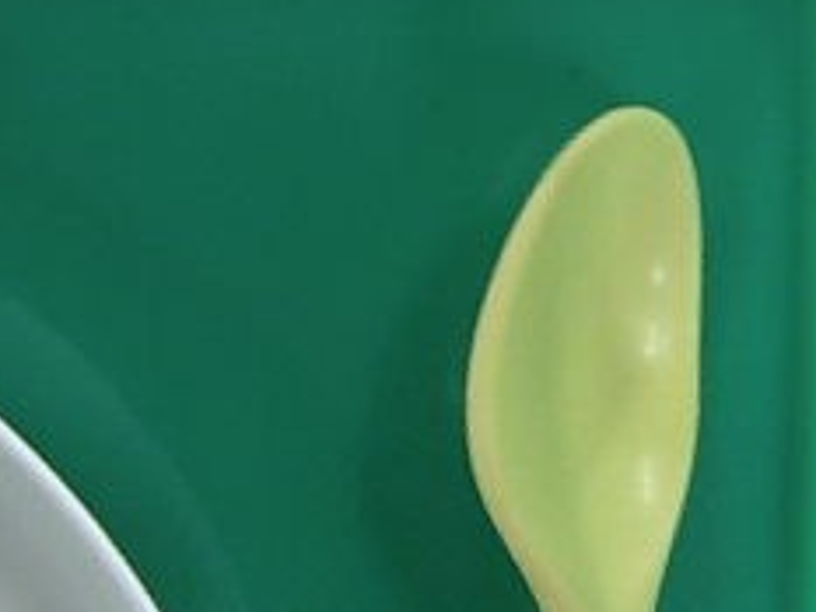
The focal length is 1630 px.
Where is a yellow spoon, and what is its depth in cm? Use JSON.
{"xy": [586, 333], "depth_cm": 17.4}
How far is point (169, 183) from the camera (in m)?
0.188
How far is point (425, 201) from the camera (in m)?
0.189
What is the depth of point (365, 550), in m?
0.188
